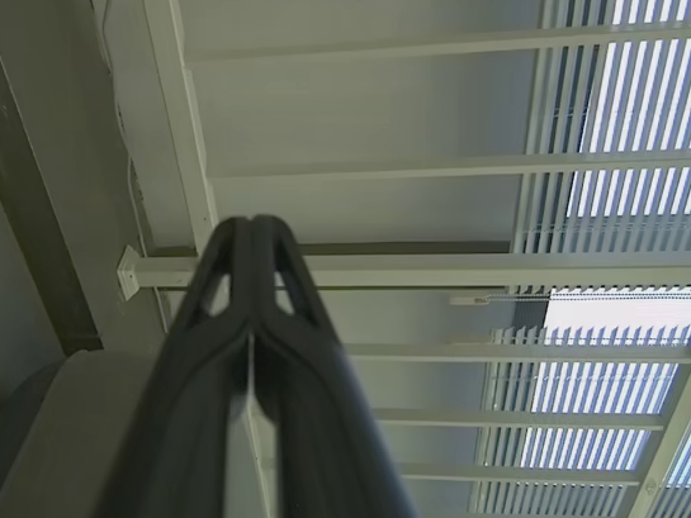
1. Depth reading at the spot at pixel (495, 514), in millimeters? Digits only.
1503
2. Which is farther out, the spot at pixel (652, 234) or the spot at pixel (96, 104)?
spot at pixel (652, 234)
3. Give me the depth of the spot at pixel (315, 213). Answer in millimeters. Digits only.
1163
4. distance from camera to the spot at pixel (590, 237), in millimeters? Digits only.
1131
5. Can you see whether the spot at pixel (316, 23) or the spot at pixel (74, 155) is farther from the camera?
spot at pixel (316, 23)
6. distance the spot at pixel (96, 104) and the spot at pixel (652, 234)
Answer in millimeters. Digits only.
945
